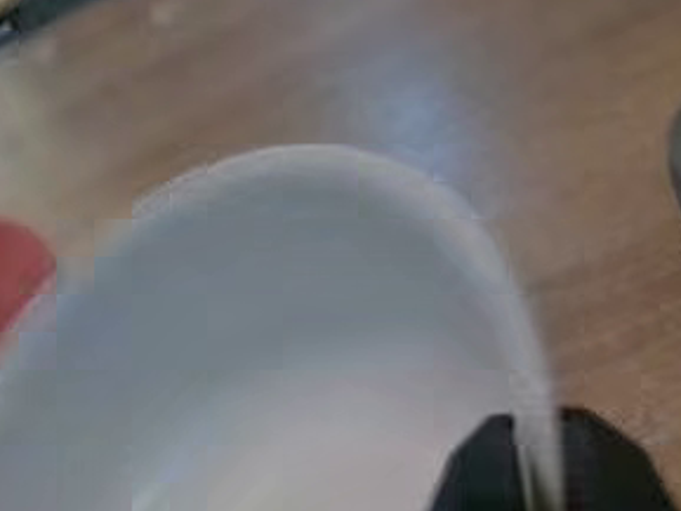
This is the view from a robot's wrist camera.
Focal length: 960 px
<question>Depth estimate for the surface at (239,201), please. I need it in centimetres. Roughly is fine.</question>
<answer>17 cm.</answer>
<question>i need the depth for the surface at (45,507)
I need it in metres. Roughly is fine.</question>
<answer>0.18 m.</answer>
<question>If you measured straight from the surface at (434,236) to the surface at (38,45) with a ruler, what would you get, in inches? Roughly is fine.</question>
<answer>21 in.</answer>
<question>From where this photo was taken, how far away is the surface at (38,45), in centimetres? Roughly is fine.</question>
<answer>61 cm.</answer>
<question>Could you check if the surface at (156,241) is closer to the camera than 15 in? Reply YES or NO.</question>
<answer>YES.</answer>
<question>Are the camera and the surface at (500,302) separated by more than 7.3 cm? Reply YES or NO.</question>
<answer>YES.</answer>
